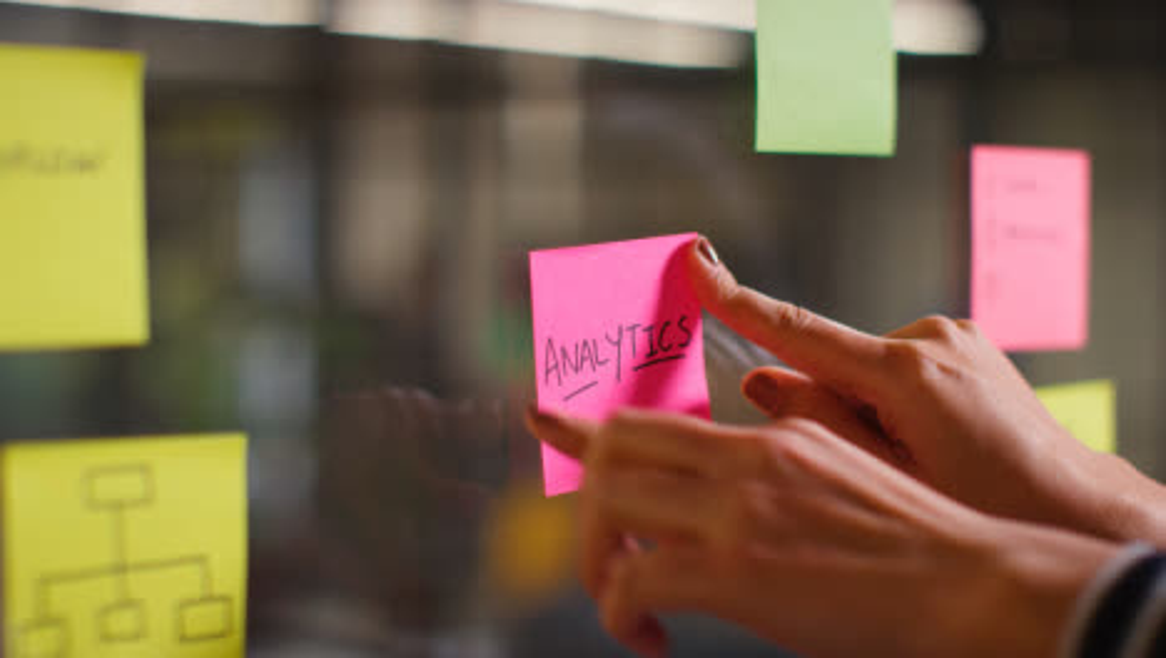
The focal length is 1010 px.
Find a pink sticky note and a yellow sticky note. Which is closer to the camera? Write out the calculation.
Pink sticky note: at (614, 335), depth ≈ 29.3 cm
Yellow sticky note: at (1085, 412), depth ≈ 38.9 cm
Compare the depths: 29.3 < 38.9
Answer: pink sticky note
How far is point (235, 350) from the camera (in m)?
0.26
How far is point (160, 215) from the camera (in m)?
0.26
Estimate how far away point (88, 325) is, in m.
0.25
